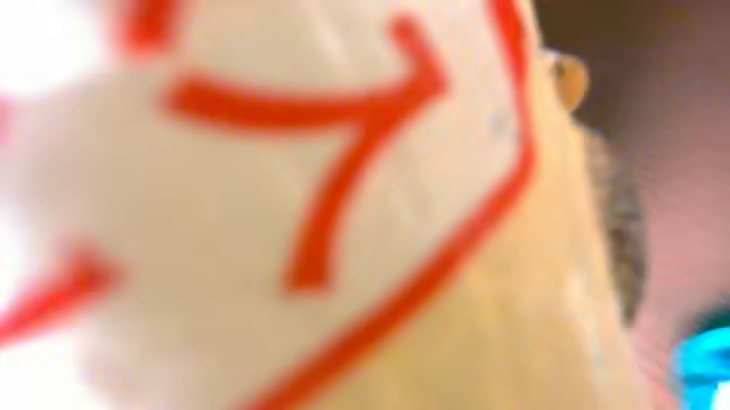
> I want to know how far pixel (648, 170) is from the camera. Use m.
The depth is 0.140 m.
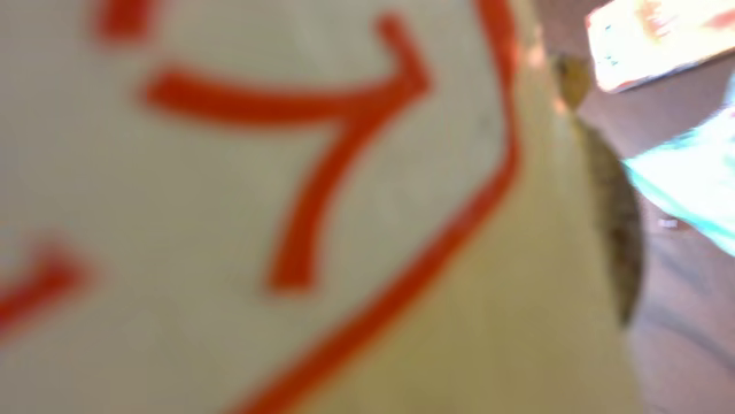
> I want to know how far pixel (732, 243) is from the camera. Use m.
The depth is 0.210 m.
